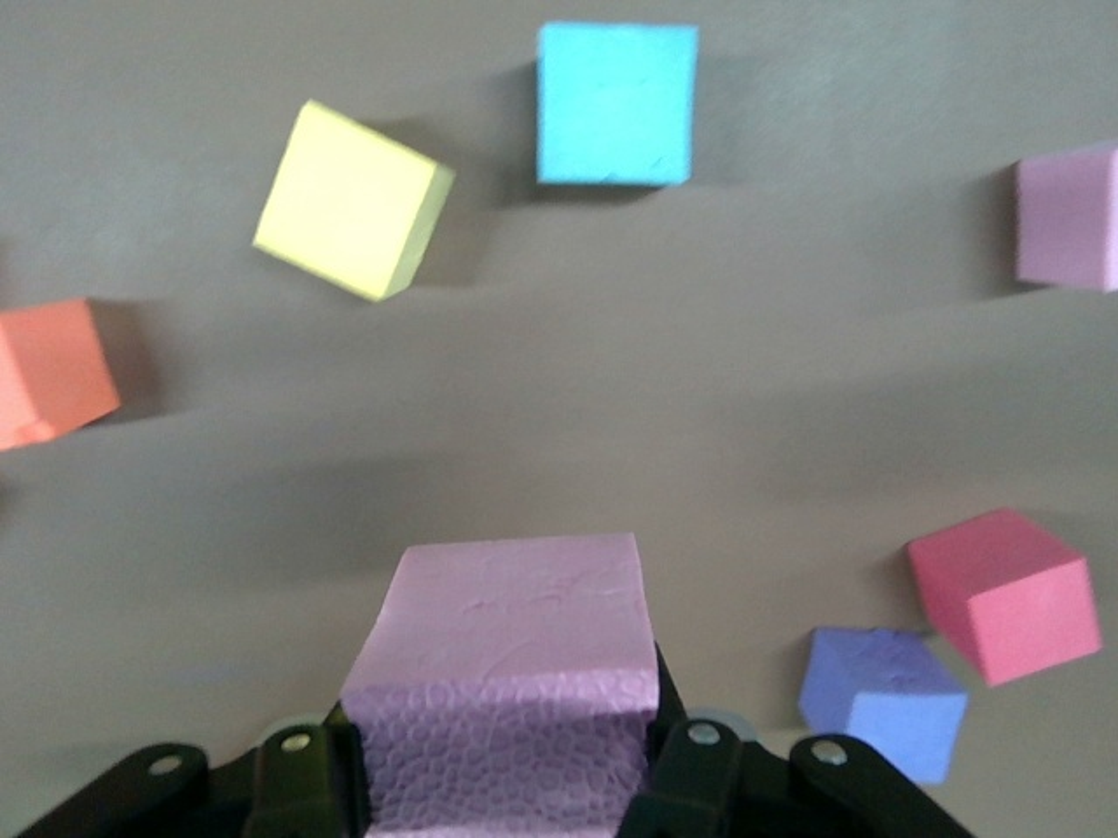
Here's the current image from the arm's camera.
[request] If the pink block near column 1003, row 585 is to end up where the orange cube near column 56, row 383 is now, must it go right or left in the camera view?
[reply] left
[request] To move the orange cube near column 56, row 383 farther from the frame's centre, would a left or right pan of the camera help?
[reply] right
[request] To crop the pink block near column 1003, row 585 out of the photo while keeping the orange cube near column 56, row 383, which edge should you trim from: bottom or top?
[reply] bottom
